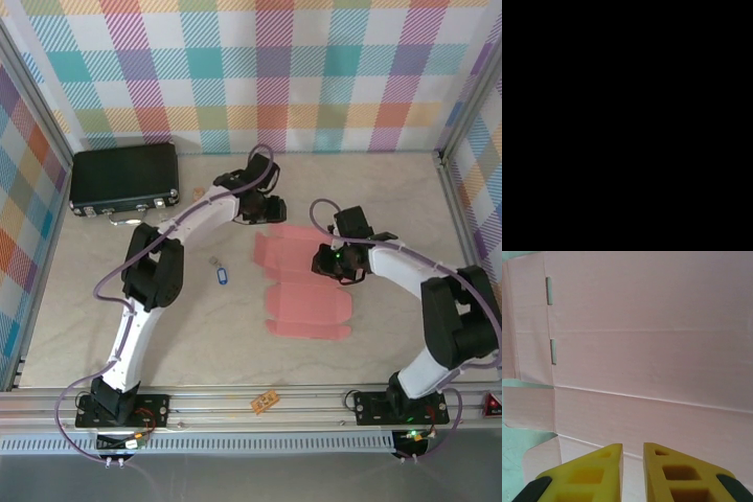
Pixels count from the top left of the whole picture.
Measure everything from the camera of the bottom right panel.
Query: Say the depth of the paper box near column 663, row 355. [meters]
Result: 0.123 meters.
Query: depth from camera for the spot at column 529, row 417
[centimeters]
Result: 18.5 centimeters.
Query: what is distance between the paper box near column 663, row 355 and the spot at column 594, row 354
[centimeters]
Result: 5.0 centimeters.
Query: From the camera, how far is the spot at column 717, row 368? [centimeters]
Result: 11.1 centimeters.
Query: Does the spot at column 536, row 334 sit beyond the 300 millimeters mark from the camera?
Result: No.
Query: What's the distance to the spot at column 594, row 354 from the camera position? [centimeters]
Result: 14.5 centimeters.
